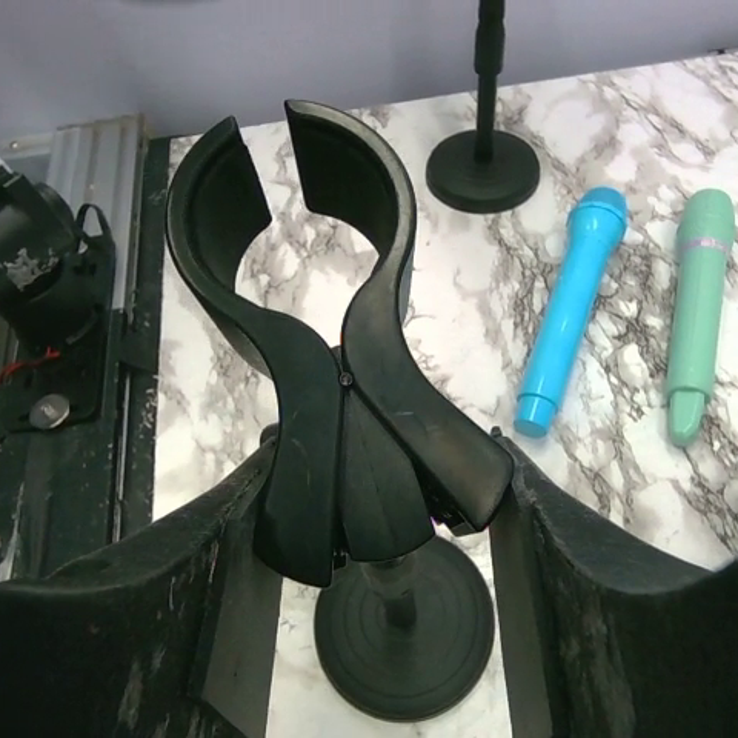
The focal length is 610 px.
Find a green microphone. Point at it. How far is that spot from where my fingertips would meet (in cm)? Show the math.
Where the fingertips would meet: at (392, 452), depth ≈ 14.9 cm
Green microphone: at (706, 234), depth ≈ 48.3 cm
Ahead = object depth - fingertip depth = 48.3 - 14.9 = 33.4 cm
Right of the fingertips ≈ 23.9 cm
Down from the fingertips ≈ -13.1 cm
Total distance = sqrt(ahead^2 + right^2 + down^2) = sqrt(33.4^2 + 23.9^2 + (-13.1)^2) = 43.1 cm
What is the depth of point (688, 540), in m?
0.39
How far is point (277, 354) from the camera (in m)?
0.12
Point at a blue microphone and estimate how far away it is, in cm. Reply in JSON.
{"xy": [595, 222], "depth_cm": 49.0}
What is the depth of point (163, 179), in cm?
62.6
